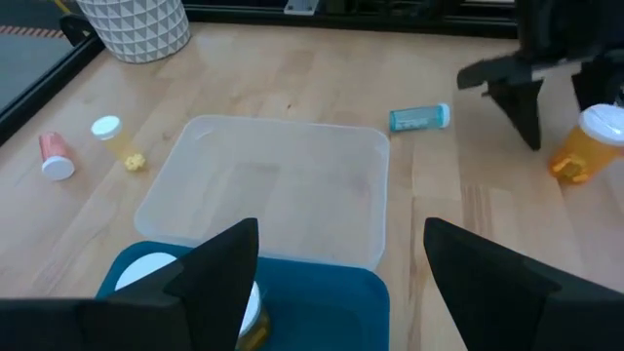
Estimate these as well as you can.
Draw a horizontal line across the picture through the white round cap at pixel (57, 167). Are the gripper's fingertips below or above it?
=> In the picture, the gripper's fingertips are below the white round cap at pixel (57, 167).
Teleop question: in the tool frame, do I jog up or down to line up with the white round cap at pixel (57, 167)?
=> Shift down.
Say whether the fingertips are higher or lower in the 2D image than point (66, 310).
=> The fingertips are higher in the 2D image.
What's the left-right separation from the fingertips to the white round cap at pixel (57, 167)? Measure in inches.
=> Best guess: 11 in to the left.
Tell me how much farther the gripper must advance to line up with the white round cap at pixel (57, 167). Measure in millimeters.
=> About 220 mm along the axis.
